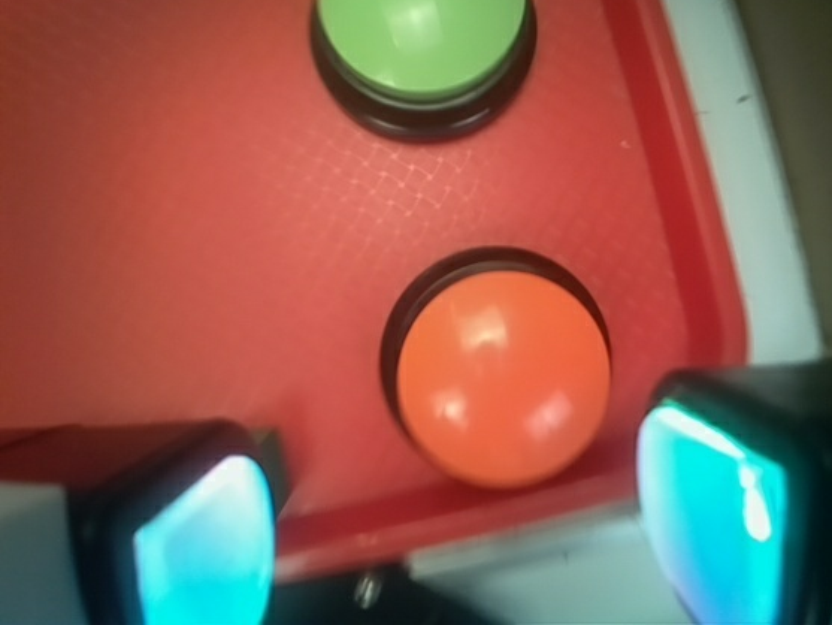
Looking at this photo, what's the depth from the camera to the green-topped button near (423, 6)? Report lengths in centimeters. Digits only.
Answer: 16.1
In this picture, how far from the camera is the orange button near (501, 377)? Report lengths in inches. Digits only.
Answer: 6.3
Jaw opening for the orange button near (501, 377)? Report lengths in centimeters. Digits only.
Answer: 7.1
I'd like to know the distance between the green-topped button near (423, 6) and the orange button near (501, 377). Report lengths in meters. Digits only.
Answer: 0.125
